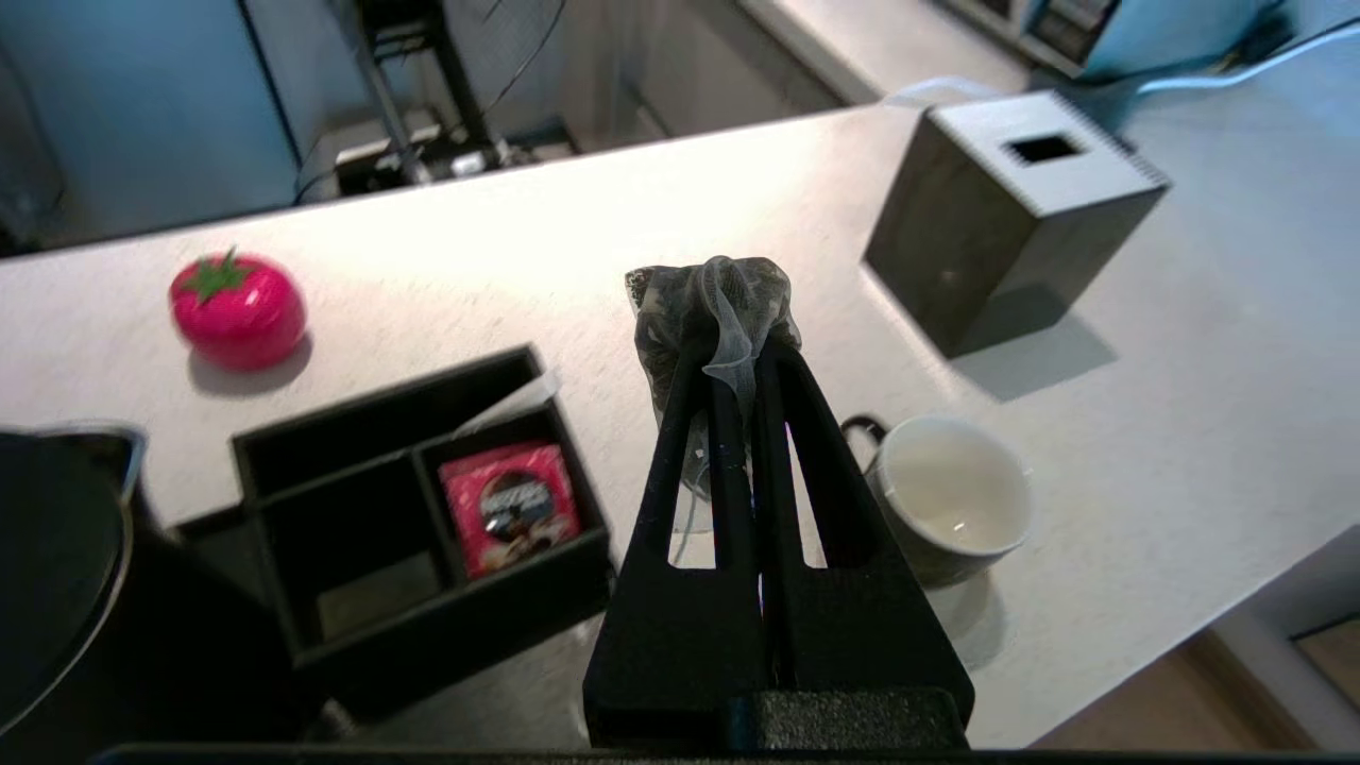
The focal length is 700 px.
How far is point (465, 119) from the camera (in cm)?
133.3
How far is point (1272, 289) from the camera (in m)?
0.66
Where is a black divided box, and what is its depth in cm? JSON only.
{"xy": [394, 625], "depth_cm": 34.0}
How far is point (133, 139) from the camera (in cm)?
140.3
